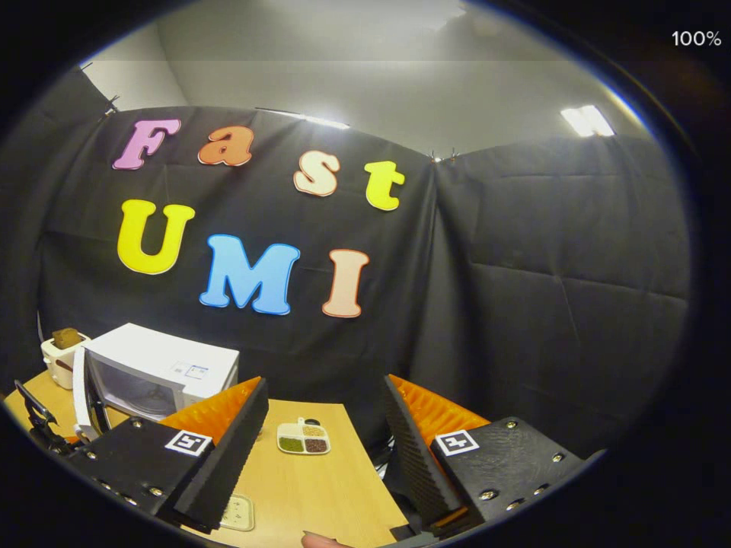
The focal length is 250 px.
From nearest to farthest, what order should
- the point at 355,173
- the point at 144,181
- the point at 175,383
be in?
the point at 175,383
the point at 144,181
the point at 355,173

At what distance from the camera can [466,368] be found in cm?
82.4

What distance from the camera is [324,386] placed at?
909 millimetres

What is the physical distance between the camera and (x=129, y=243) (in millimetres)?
588

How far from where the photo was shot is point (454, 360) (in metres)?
0.852

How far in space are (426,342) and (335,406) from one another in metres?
0.452

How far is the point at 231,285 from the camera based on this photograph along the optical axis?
781 mm

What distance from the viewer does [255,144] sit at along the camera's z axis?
81.1cm

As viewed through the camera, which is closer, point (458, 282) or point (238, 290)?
point (238, 290)

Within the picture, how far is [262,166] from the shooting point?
828 mm

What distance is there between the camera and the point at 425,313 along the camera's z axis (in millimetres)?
977

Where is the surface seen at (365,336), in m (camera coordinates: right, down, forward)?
(0.007, 0.293, 0.992)

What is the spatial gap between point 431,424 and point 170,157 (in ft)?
3.822

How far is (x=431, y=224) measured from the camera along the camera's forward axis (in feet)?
3.713

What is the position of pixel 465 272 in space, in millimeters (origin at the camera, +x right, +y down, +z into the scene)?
(413, -7, 947)

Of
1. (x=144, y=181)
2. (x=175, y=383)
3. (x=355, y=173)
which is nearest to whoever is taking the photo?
(x=175, y=383)

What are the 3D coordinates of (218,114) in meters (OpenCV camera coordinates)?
(-0.615, -0.840, 0.728)

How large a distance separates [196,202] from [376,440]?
1.450 metres

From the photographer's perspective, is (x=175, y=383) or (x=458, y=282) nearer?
(x=175, y=383)

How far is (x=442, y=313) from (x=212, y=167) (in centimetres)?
112.8

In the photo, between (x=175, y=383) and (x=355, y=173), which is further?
(x=355, y=173)

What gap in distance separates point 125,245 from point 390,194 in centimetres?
116.7

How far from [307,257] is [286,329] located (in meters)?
0.324
